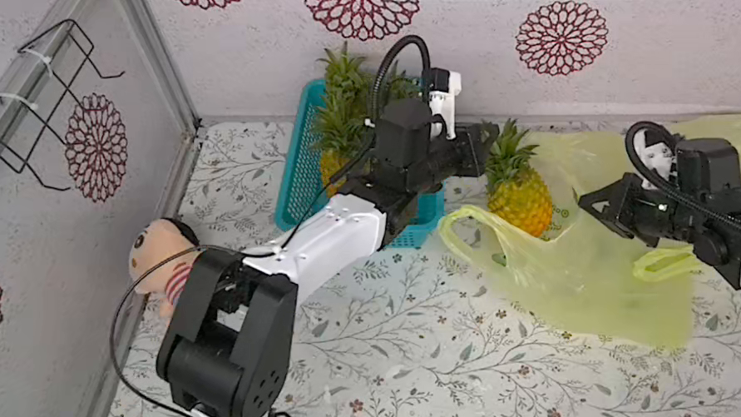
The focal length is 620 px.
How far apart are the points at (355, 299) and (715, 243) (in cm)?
57.2
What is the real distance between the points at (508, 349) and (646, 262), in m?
0.25
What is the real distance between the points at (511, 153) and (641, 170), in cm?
25.3
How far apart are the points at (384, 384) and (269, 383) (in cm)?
40.1
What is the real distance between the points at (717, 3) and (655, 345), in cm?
60.2
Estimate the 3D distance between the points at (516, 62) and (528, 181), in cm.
35.0
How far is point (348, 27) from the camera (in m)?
1.12
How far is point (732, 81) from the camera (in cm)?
122.9
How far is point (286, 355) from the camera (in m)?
0.53
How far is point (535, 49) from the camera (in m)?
1.17
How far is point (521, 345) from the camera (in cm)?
93.7
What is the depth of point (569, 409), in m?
0.88
